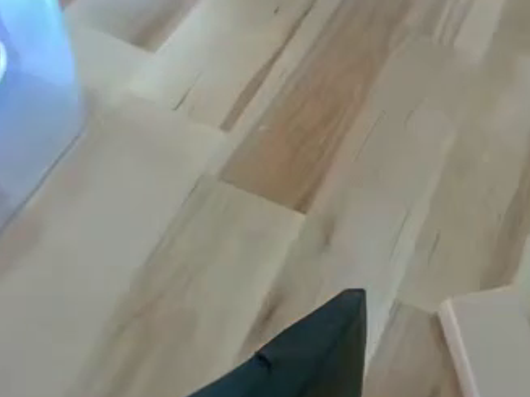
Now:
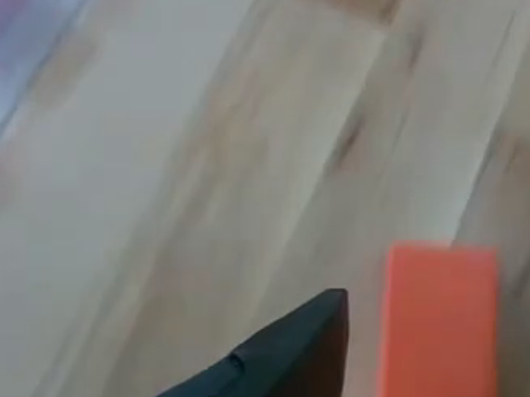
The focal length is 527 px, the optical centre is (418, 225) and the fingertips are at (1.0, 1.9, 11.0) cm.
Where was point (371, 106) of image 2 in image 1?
[288, 287]
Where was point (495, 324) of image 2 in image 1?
out of view
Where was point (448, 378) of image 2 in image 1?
out of view
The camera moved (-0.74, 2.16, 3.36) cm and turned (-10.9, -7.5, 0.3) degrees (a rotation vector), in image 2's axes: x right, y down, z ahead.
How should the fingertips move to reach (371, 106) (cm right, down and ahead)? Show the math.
Same point in image 1: (288, 287)
Lens distortion: small
Without the rotation = (288, 287) rotated by (10.9, 7.5, -0.3) degrees = (360, 186)
Parallax in y = 186 − 106 = 80 px
Pixels from centre = 186 − 225 = -39 px
Depth = (focal length × move down − pixels from centre × move ahead) ÷ parallax = (527 × 2.16 − (-39) × 3.36) ÷ 80 = (1138.32 − (-131.04)) ÷ 80 = 1269.36 ÷ 80 = 15.9 cm
Right of the camera = (x − centre x) × depth ÷ focal length = (371 − 418) × 15.9 ÷ 527 = -1.4 cm
Down from the camera = (y − centre y) × depth ÷ focal length = (106 − 225) × 15.9 ÷ 527 = -3.6 cm
From the fingertips = (right, down, depth) − fingertips = (-1.4, -3.6, 15.9) − (1.0, 1.9, 11.0) = (-2.4, -5.5, 4.9) cm
Would the fingertips close on that exact spot? no
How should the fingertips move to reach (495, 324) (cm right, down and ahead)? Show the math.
Same point in image 1: out of view, so can't triangulate
Estimated depth ≈ 13.6 cm
Right of the camera = (x − centre x) × depth ÷ focal length = (495 − 418) × 13.6 ÷ 527 = 2.0 cm
Down from the camera = (y − centre y) × depth ÷ focal length = (324 − 225) × 13.6 ÷ 527 = 2.6 cm
From the fingertips = (right, down, depth) − fingertips = (2.0, 2.6, 13.6) − (1.0, 1.9, 11.0) = (1.0, 0.7, 2.6) cm
Would the fingertips close on that exact spot? no
